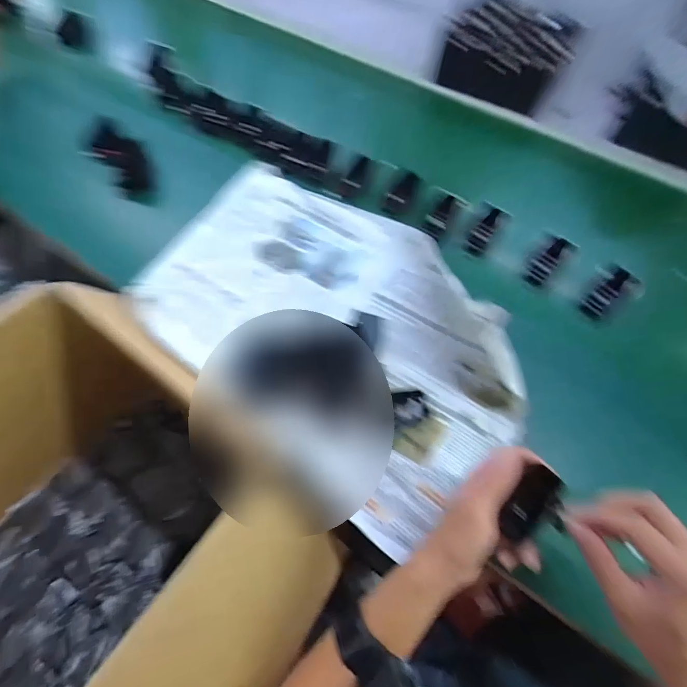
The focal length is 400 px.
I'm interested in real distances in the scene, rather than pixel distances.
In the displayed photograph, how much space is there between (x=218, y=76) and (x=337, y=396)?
58.63 inches

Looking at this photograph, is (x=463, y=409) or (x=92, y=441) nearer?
(x=463, y=409)

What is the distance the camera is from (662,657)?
0.292 m

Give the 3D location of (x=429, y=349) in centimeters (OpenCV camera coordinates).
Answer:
(11.1, 0.8, 52.1)

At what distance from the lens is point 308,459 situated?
47.0 cm

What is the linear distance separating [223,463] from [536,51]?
32.53 inches

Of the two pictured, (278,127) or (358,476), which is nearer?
(358,476)

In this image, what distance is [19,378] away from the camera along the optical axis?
53.9 cm

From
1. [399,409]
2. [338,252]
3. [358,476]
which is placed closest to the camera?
[358,476]

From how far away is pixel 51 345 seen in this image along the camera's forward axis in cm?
54.6

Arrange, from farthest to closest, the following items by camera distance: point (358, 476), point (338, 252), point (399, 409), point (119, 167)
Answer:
point (119, 167)
point (338, 252)
point (399, 409)
point (358, 476)

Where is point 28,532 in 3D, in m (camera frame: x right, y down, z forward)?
(-0.499, 0.299, 0.640)

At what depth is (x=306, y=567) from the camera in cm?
43.6

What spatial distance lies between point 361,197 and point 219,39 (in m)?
1.143

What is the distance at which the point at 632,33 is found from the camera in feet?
2.554

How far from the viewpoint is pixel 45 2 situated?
101.8cm

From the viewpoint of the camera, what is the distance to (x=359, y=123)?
1.353 m

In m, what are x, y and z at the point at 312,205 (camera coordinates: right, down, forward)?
(-0.048, -0.213, 0.624)

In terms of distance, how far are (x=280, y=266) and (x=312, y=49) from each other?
1.104 meters

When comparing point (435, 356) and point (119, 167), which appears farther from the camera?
point (119, 167)

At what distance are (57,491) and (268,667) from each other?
1.578 ft

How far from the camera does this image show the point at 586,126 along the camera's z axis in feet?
2.789

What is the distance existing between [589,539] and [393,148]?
1.259 m
